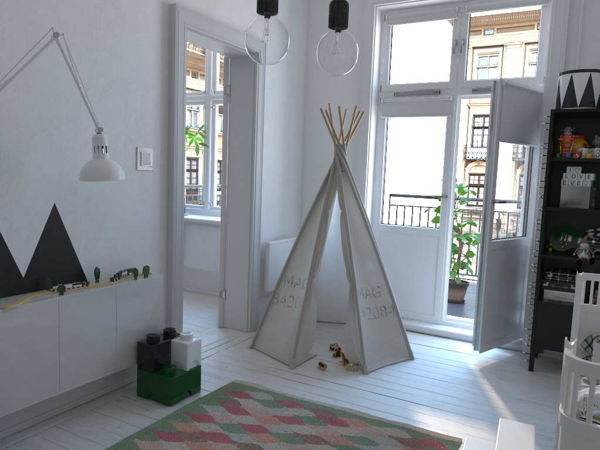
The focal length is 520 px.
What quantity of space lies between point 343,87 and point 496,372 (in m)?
2.48

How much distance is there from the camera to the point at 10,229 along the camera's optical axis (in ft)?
7.54

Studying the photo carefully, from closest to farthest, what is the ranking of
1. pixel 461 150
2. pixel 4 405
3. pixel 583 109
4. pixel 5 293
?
pixel 4 405
pixel 5 293
pixel 583 109
pixel 461 150

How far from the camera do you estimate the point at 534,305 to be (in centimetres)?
334

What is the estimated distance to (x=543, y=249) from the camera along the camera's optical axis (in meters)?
3.40

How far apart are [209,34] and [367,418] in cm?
245

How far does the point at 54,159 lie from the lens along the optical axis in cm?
246

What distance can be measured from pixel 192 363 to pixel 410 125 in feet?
8.39

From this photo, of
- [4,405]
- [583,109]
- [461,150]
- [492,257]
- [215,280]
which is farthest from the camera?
[461,150]

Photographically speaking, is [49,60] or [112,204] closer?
[49,60]

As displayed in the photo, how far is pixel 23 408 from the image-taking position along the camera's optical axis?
2232 mm

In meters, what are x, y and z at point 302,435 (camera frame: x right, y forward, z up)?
(0.01, 2.42, -0.96)

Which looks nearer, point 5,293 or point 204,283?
point 5,293

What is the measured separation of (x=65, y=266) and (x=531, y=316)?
10.0ft

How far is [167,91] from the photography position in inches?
120

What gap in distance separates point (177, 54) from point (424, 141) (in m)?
2.07

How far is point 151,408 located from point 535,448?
6.11ft

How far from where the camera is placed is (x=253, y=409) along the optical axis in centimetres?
267

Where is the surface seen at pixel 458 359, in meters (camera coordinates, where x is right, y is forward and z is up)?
(1.08, 3.55, -0.89)

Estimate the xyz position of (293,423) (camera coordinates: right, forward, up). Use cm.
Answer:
(-3, 253, -95)

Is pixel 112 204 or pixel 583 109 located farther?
pixel 583 109

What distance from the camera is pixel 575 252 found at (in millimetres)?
3225

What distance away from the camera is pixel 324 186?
12.1 feet
